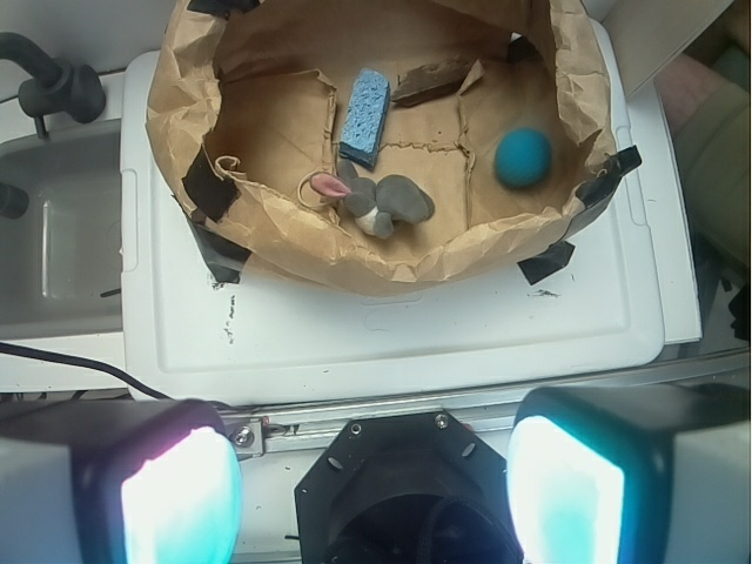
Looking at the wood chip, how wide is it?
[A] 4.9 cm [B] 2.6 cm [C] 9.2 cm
B
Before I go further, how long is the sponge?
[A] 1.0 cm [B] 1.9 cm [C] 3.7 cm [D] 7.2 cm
D
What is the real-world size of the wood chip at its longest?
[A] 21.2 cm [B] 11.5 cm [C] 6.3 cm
C
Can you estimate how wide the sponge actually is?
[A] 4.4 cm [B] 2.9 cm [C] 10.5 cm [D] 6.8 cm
B
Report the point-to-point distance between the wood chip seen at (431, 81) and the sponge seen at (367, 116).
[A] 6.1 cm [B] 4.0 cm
A
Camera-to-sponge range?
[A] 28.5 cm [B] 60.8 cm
A
